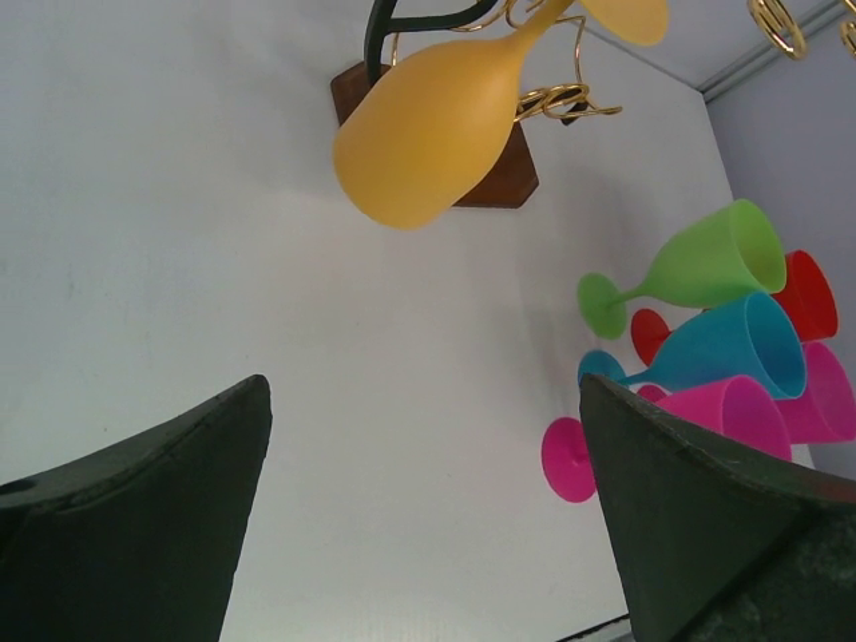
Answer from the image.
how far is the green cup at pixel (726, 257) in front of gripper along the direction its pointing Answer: About 220 mm, forward only.
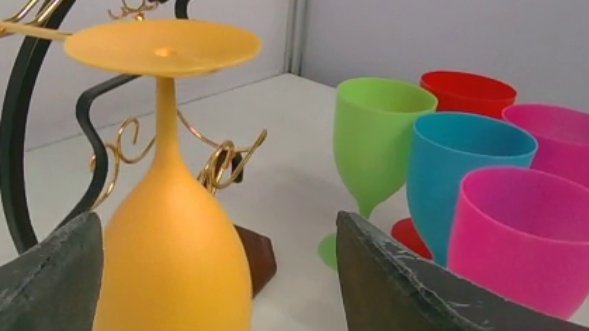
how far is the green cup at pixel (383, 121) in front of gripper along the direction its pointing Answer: About 216 mm, forward only.
